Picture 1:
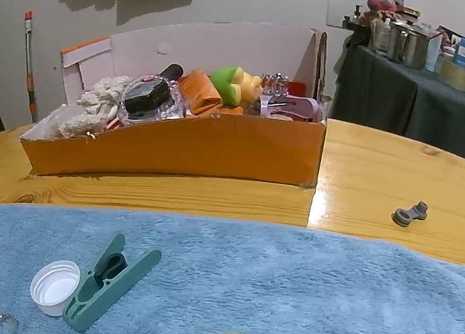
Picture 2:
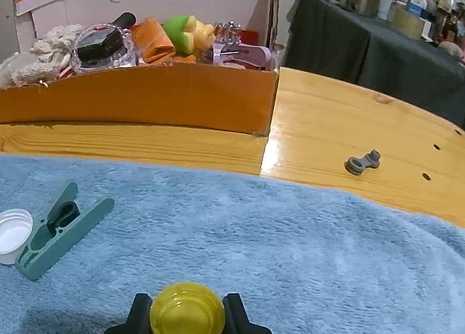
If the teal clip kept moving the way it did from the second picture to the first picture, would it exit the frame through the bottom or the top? The bottom.
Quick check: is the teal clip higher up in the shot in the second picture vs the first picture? Yes.
